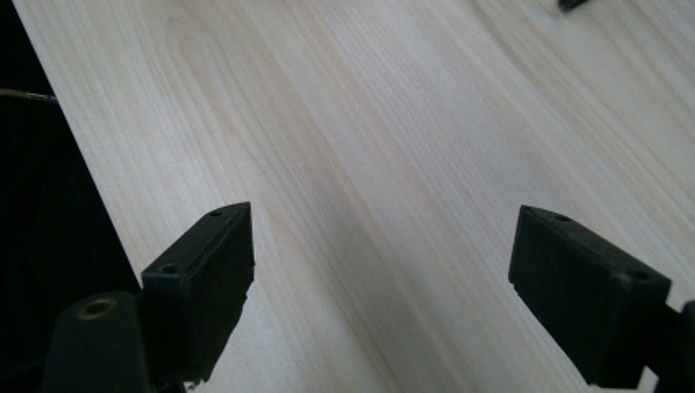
(1) How far does the spot at [435, 277] lie from the point of view of this shot in centimeters? A rough figure will do. Answer in a sentence.
Solution: The distance from the camera to the spot at [435, 277] is 15 centimeters.
(2) Tell me how far into the scene the spot at [163, 233] sits, measured from the camera. Give it in centimeters. A rough figure will do. Answer in a sentence.
Solution: The scene depth at the spot at [163, 233] is 16 centimeters.
(3) Say which is more distant from the camera: the spot at [589, 120] or the spot at [553, 230]. Answer in a sentence.
Solution: Checking the spot at [589, 120] against the spot at [553, 230], the farther from the camera turns out to be the spot at [589, 120].
(4) How long would a straight line from the spot at [589, 120] to the spot at [192, 370] be in centimeters? A rough figure will do. Answer in a sentence.
Solution: The spot at [192, 370] lies at a distance from the spot at [589, 120] of about 19 centimeters.
(5) The spot at [530, 143] is it farther from camera than the spot at [192, 370]? Reply YES or NO.
Solution: YES.
(6) Guess how far the spot at [266, 221] is from the lens. Give it in centimeters. A rough figure will do. Answer in a sentence.
Solution: The distance between the lens and the spot at [266, 221] is 16 centimeters.
(7) How much distance lies between the spot at [530, 143] and the spot at [163, 233], point to point in centimeters? A rough figure will do. Answer in a sentence.
Solution: The distance separating the spot at [530, 143] and the spot at [163, 233] is roughly 17 centimeters.
